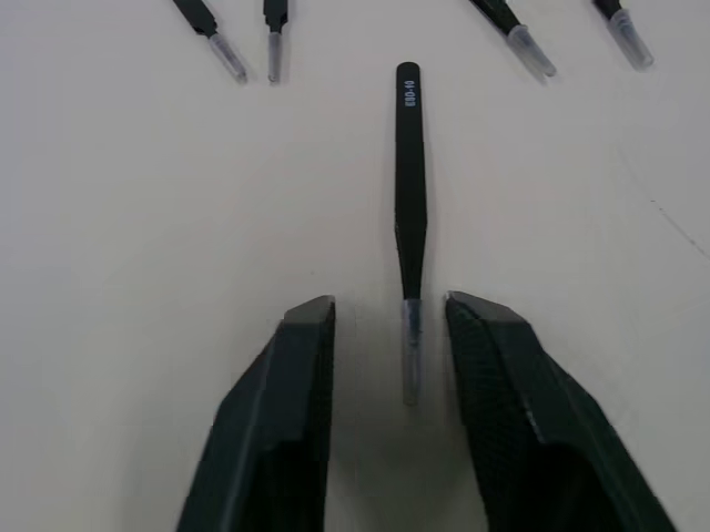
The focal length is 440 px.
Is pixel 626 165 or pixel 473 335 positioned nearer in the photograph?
pixel 473 335

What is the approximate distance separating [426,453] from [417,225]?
0.168 ft

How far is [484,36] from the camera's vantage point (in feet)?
0.467

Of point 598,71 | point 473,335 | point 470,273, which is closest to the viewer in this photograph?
point 473,335

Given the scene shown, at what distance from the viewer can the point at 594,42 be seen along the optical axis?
0.141 m

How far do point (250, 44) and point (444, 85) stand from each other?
0.065 meters

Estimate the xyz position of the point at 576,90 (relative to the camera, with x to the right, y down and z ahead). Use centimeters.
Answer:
(6.9, -5.4, 13.4)

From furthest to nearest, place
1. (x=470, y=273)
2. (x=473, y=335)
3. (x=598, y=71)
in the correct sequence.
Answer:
(x=598, y=71)
(x=470, y=273)
(x=473, y=335)

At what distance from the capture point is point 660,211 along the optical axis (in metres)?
0.116

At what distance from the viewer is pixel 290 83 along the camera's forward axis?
135 millimetres

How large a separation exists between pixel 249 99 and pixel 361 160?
1.66 inches

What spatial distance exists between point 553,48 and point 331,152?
0.083 m

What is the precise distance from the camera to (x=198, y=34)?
14.5 cm

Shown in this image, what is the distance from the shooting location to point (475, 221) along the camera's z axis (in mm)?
113

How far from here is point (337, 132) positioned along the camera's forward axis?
0.127 m

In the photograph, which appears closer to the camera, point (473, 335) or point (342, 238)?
point (473, 335)

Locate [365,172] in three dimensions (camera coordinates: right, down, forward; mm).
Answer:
(3, -25, 121)

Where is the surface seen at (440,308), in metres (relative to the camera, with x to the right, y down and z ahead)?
(0.021, 0.010, 0.104)

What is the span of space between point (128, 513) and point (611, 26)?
0.629ft

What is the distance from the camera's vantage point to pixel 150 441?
0.093 metres

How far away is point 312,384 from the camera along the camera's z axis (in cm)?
6.5
